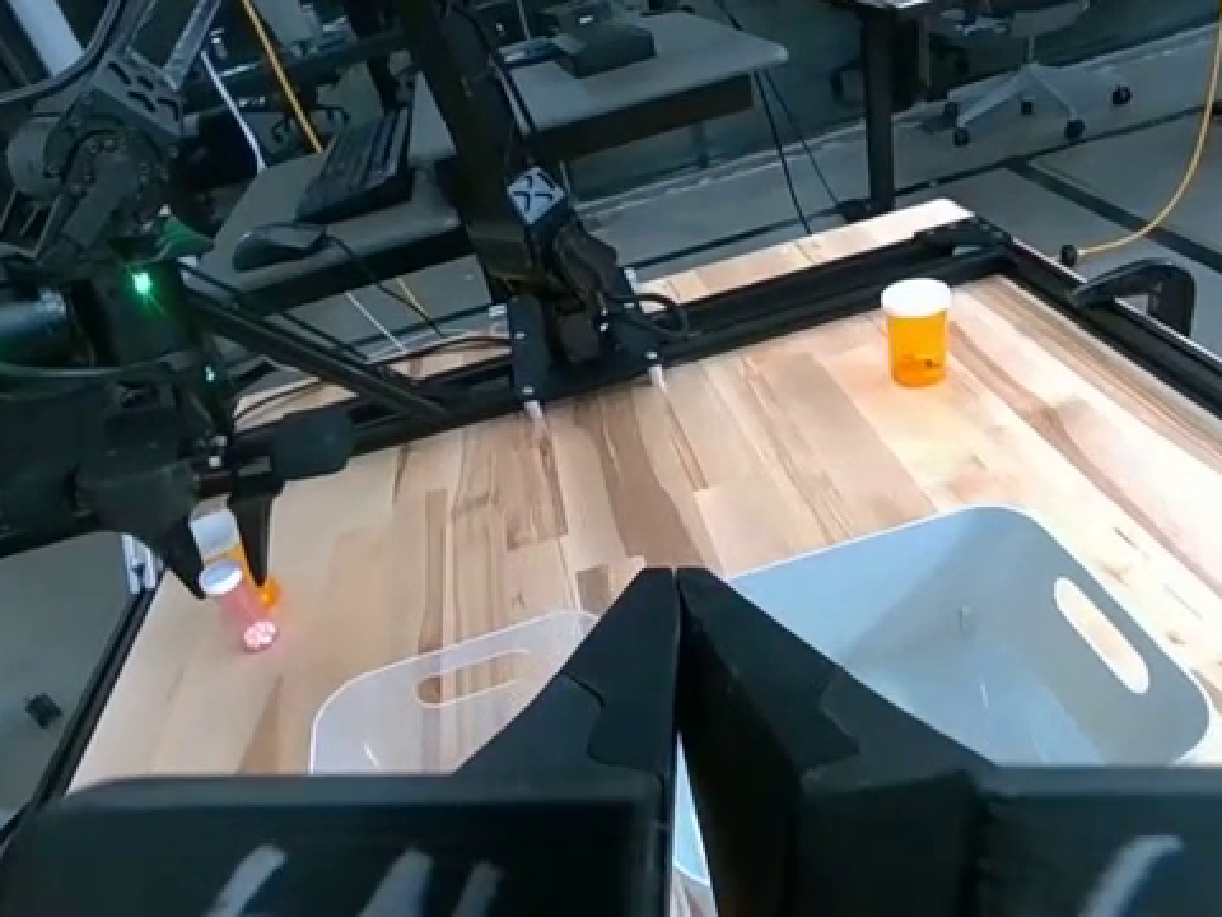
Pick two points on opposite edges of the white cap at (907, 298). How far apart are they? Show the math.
True size: about 4.6 cm
Edges: (882, 298), (950, 298)
Apparent size = 950 - 882 = 68 px
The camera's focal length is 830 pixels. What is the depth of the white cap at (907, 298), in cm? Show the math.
Depth = focal length * true size / apparent size = 830 * 4.6 / 68 = 56.1 cm
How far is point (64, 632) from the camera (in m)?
2.096
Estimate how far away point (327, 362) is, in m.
0.674
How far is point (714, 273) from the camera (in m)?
0.828
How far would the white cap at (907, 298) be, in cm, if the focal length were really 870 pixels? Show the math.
Depth = focal length * true size / apparent size = 870 * 4.6 / 68 = 58.9 cm
